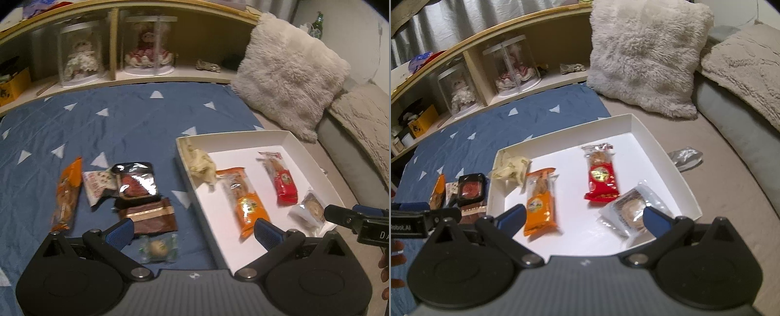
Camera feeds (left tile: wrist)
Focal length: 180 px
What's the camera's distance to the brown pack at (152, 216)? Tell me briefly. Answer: Looks like 27.1 cm.
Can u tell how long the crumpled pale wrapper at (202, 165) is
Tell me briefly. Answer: Around 10.0 cm, longest side.
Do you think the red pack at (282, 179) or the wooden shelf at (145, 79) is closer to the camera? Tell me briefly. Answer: Looks like the red pack.
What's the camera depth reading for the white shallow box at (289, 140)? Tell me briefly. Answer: Roughly 43.9 cm.
